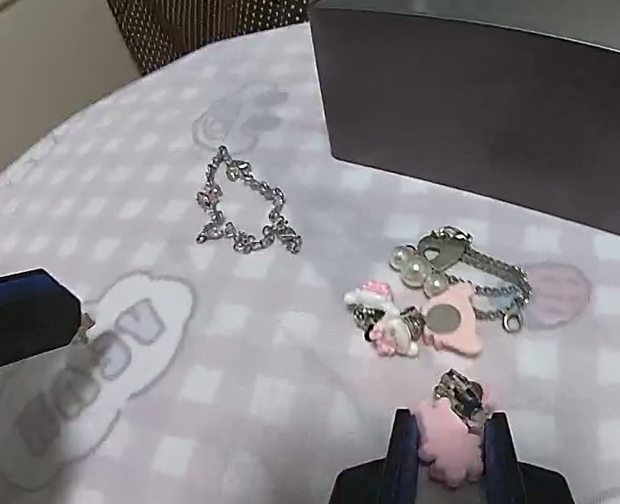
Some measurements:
Of the spot at pixel (587, 74) and the spot at pixel (62, 343), which sits deeper in the scene?
The more distant is the spot at pixel (62, 343).
I need the depth offset of the spot at pixel (66, 210) relative to the spot at pixel (140, 495), please. A rough figure will do.
Roughly 11 cm.
whether the spot at pixel (22, 475) is farther from the viewer than the spot at pixel (344, 102)
(yes/no)
No.
How far from the spot at pixel (66, 210) is the spot at pixel (140, 495)? A rough figure will do.
Roughly 15 cm in a straight line.
